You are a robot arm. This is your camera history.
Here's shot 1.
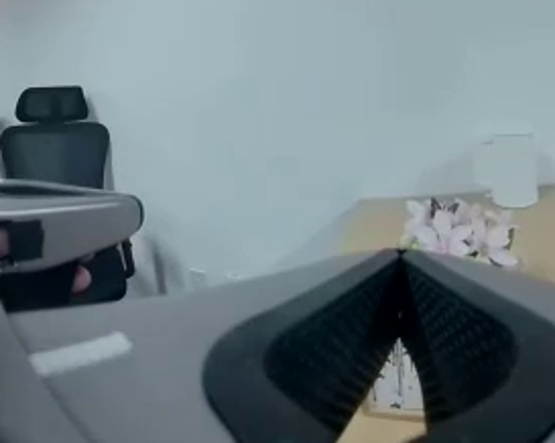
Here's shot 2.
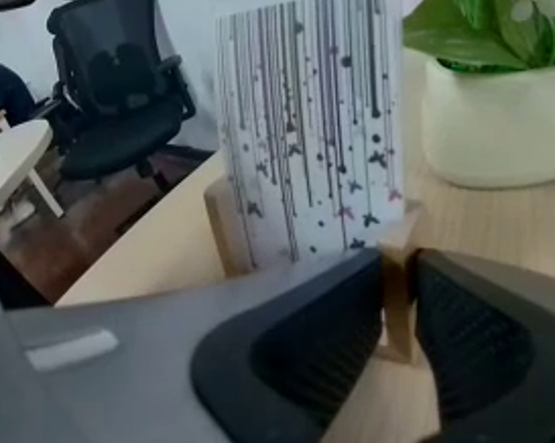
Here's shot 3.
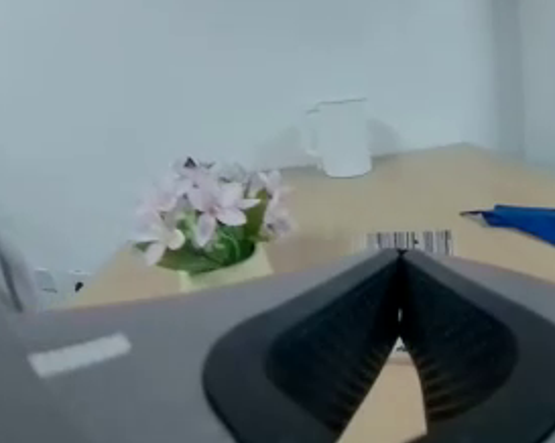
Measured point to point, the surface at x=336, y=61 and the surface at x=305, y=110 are 19 cm apart.
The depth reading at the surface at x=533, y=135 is 88 cm.
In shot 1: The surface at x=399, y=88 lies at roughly 88 cm from the camera.
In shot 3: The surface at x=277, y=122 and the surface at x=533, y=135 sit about 99 cm from each other.
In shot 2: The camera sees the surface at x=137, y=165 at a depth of 131 cm.
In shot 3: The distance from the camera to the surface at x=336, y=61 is 89 cm.
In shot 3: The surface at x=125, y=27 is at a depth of 90 cm.
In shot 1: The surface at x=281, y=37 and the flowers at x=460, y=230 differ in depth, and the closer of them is the flowers at x=460, y=230.
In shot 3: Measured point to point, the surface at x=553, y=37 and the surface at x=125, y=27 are 149 cm apart.
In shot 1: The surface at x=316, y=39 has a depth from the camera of 94 cm.
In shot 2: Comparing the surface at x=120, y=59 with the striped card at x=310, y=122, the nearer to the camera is the striped card at x=310, y=122.
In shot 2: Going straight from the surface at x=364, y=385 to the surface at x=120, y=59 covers 166 cm.
